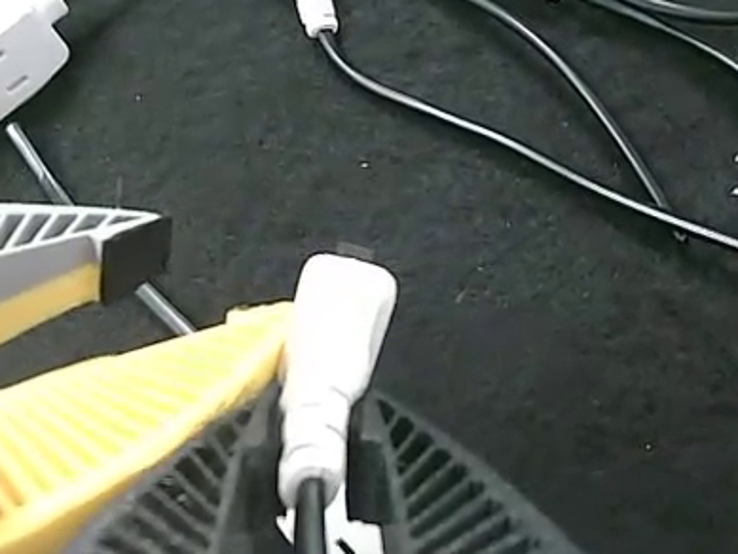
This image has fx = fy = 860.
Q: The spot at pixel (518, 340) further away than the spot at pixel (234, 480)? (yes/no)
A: Yes
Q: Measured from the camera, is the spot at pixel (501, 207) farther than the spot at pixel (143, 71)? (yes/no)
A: No
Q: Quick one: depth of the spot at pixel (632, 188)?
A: 21cm
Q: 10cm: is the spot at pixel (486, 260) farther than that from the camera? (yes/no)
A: Yes
